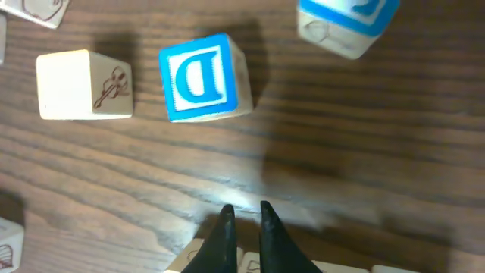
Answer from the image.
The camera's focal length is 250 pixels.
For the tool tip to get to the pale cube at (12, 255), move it 14.8cm left, 6.6cm down and 3.9cm forward.
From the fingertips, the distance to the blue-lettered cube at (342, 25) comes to 8.2cm.
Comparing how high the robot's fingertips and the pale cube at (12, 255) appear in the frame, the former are higher.
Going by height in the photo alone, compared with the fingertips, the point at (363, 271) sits lower.
